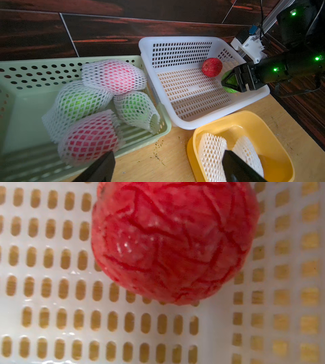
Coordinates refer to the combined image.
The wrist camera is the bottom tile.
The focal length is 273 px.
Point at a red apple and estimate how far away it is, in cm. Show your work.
Location: (174, 217)
Opposite edges: (97, 193), (251, 244)
Apparent size = √((251 − 97)² + (244 − 193)²) = 162 px
Real size ≈ 5.9 cm
Distance from the camera = focal length × real size ÷ apparent size = 273 × 5.9 ÷ 162 = 9.9 cm
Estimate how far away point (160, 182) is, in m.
0.092
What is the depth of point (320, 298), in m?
0.098
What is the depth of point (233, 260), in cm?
9.8
